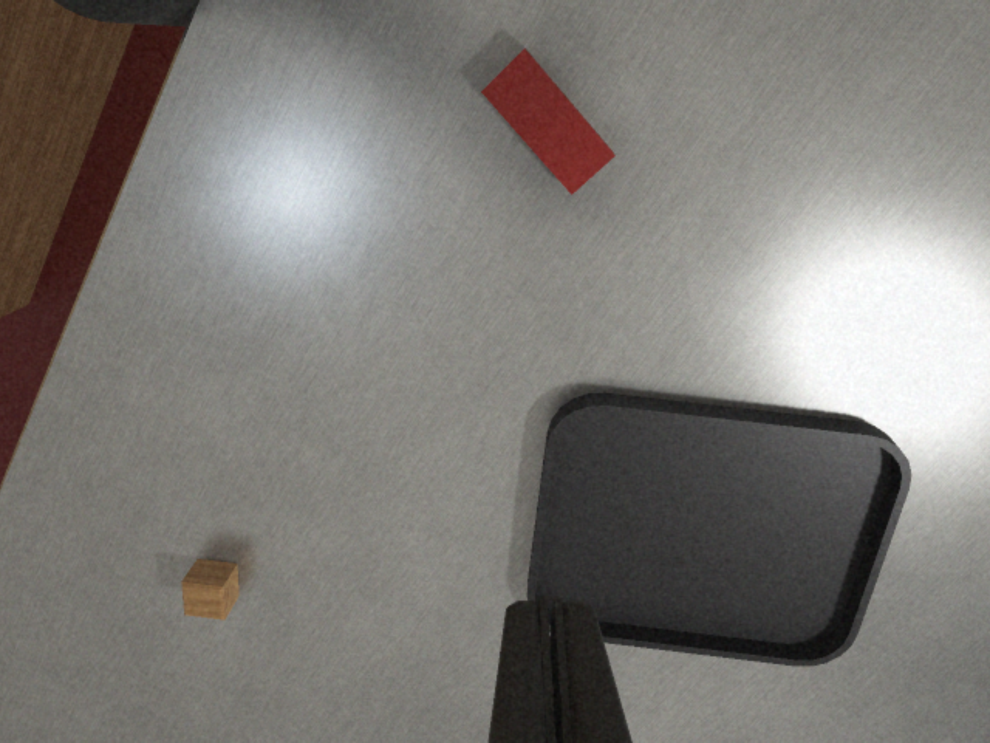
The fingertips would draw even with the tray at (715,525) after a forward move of 20.5 cm.
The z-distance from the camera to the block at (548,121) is 32.1 cm.
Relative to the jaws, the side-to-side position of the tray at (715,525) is 10.6 cm to the right.
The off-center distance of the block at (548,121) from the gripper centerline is 1.2 cm to the right.
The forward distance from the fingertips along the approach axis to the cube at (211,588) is 19.5 cm.
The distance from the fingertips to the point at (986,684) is 43.6 cm.
